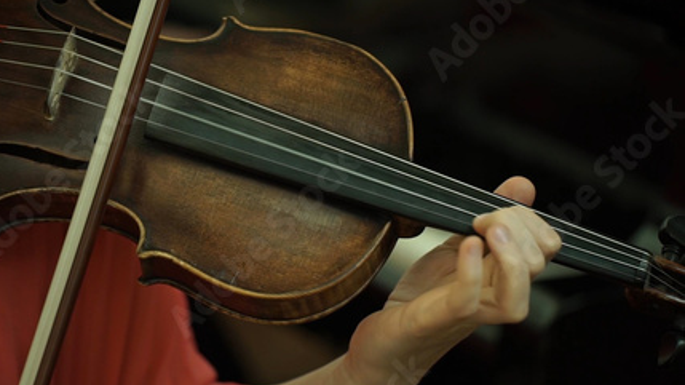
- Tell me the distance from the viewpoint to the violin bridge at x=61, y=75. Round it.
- Its depth is about 53 centimeters.
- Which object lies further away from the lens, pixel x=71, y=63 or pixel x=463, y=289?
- Probably pixel x=71, y=63.
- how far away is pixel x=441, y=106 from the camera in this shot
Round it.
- About 69 centimeters from the camera.
